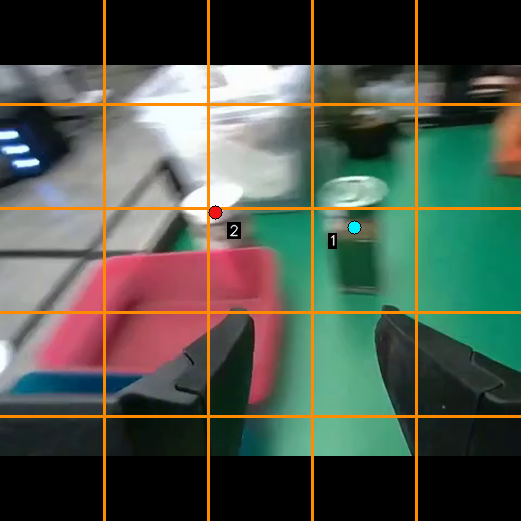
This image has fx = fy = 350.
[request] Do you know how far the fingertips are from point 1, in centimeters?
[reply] ~18.9 centimetres
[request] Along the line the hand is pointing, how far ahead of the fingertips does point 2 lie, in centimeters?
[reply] ~20.7 centimetres
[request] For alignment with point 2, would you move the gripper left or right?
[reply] Left
